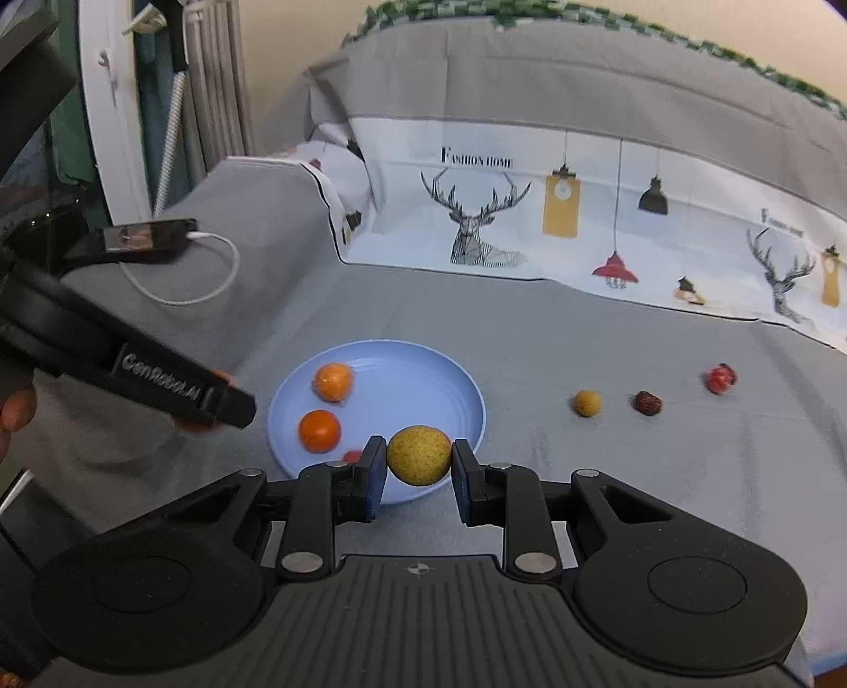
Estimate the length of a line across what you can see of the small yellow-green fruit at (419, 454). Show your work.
True size ~ 2.1 cm
Edge pixels: (419, 425), (419, 486)
Apparent size = 486 - 425 = 61 px
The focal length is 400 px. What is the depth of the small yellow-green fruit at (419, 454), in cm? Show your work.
Distance = focal length * true size / apparent size = 400 * 2.1 / 61 = 13.8 cm
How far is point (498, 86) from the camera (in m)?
0.571
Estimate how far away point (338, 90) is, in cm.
62.6
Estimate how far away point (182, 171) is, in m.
0.760
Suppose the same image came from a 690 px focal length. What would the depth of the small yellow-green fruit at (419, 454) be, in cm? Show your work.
Distance = focal length * true size / apparent size = 690 * 2.1 / 61 = 23.8 cm
